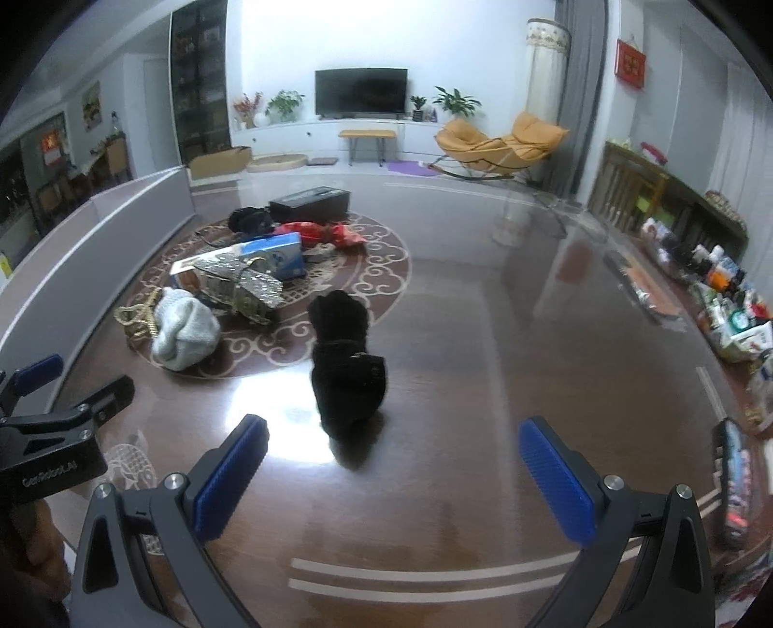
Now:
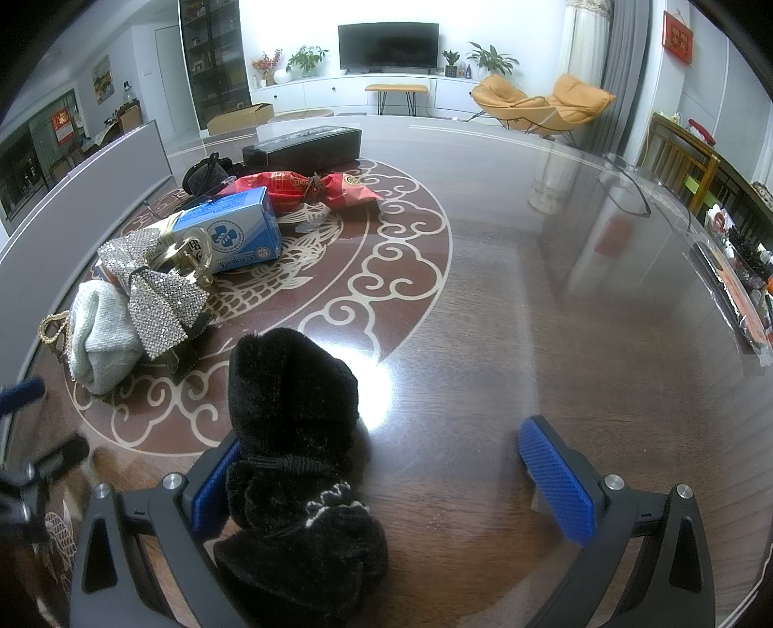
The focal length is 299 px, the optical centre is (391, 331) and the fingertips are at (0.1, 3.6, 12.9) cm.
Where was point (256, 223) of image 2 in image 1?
[294, 253]
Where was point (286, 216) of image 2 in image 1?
[307, 250]
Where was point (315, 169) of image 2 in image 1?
[320, 220]
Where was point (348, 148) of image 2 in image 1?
[342, 206]
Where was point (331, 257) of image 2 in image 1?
[340, 274]
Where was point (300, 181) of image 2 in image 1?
[319, 229]
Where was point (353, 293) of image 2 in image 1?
[357, 292]
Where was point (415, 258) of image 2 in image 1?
[389, 274]
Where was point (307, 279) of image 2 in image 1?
[328, 286]
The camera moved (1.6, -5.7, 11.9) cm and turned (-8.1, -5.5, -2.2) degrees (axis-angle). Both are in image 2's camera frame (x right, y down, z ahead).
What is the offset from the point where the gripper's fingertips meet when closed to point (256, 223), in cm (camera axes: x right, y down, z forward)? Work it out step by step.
Match in image 1: (294, 253)
Lens distortion: too large to triangulate
Estimated depth ≈ 14.4 cm
Right of the camera ≈ -7.4 cm
Down from the camera ≈ -5.9 cm
From the fingertips = (right, down, depth) − fingertips = (-7.4, -5.9, 14.4) − (0.1, 3.6, 12.9) = (-7.5, -9.5, 1.5) cm
Between the fingers? no
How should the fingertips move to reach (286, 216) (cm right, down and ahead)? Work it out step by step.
Match in image 1: (307, 250)
Lens distortion: too large to triangulate
Estimated depth ≈ 20.3 cm
Right of the camera ≈ -7.9 cm
Down from the camera ≈ -8.7 cm
From the fingertips = (right, down, depth) − fingertips = (-7.9, -8.7, 20.3) − (0.1, 3.6, 12.9) = (-8.0, -12.3, 7.4) cm
Between the fingers? no
